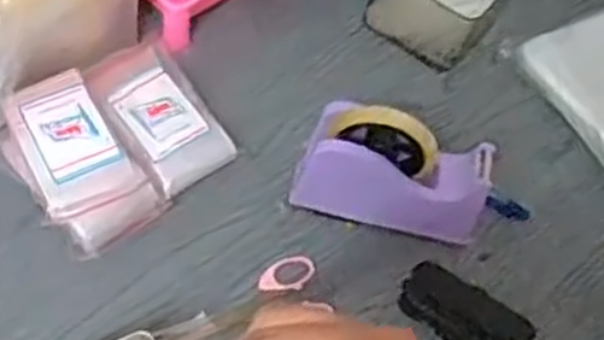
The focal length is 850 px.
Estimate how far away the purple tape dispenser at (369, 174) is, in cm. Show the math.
Edges: (306, 149), (490, 195)
Real span ≈ 15.9 cm
Span in the image = √((490 - 306)² + (195 - 149)²) = 190 px
Depth = focal length · real span / span in the image = 850 · 15.9 / 190 = 71.1 cm
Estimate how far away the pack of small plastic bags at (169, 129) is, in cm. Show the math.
Edges: (114, 54), (205, 178)
Real span ≈ 13.7 cm
Span in the image = √((205 - 114)² + (178 - 54)²) = 154 px
Depth = focal length · real span / span in the image = 850 · 13.7 / 154 = 75.6 cm
